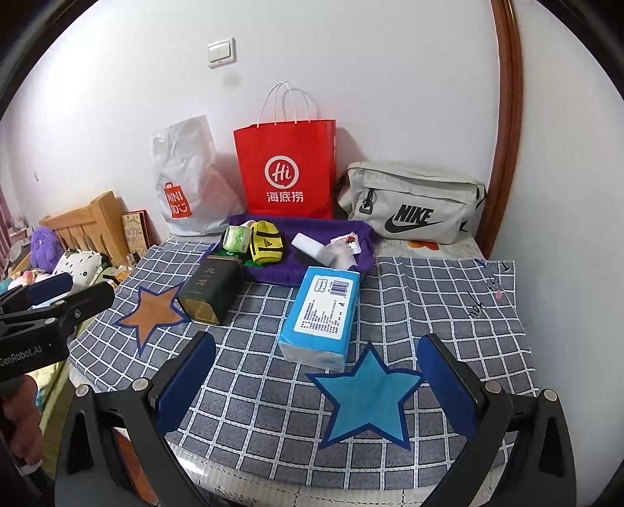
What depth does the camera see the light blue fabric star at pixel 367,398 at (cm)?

Roughly 28.0 cm.

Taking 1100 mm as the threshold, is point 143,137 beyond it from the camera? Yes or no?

No

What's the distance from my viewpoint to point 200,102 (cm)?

Depth: 54.0 cm.

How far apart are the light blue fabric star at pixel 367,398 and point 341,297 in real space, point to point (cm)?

My estimate is 15.3 cm.

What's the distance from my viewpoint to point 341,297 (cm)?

35.5 cm or so.

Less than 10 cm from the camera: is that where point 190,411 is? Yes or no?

No

